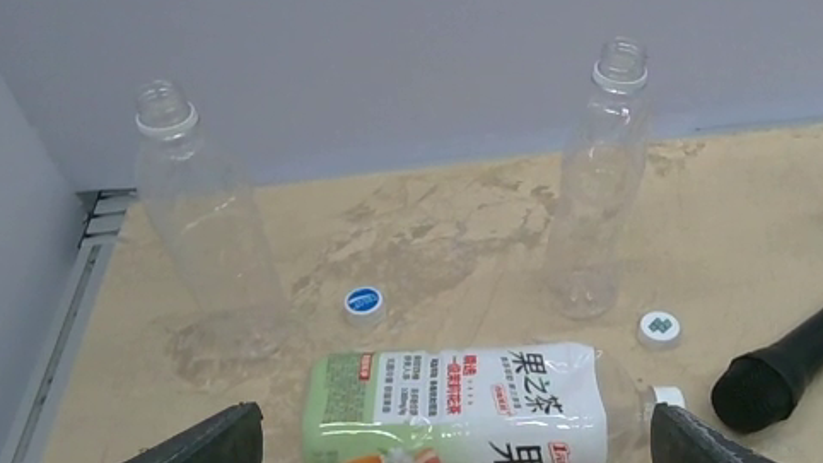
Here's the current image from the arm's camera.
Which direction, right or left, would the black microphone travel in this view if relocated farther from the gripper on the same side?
right
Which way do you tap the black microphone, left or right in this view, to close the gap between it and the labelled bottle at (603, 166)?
left
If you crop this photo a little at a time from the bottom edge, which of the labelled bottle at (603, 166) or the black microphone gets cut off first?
the black microphone
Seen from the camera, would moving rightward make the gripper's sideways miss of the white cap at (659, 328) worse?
no
